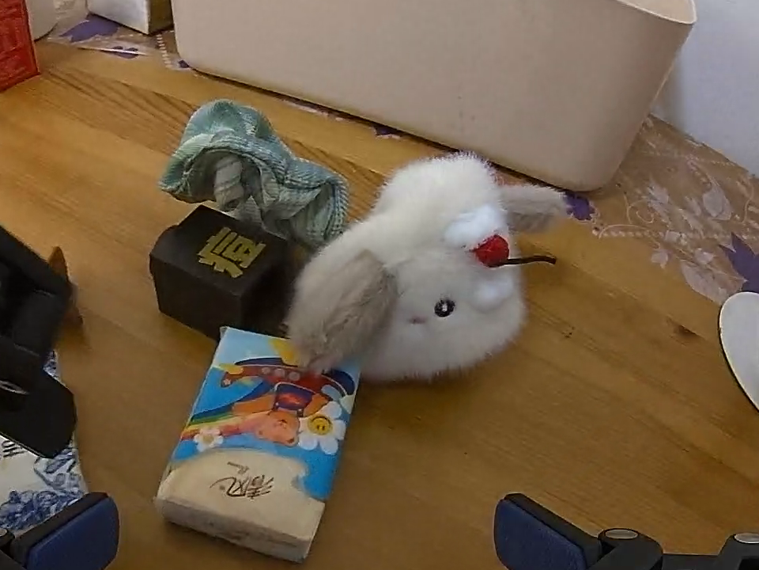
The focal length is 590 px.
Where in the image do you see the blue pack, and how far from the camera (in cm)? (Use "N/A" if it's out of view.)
(3, 476), 18cm

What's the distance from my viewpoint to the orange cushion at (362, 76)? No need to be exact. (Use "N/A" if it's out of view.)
N/A

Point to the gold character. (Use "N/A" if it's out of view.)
(221, 261)

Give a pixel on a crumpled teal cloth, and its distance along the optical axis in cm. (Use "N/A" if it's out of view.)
(252, 175), 19cm

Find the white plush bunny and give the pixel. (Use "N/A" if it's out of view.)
(422, 290)

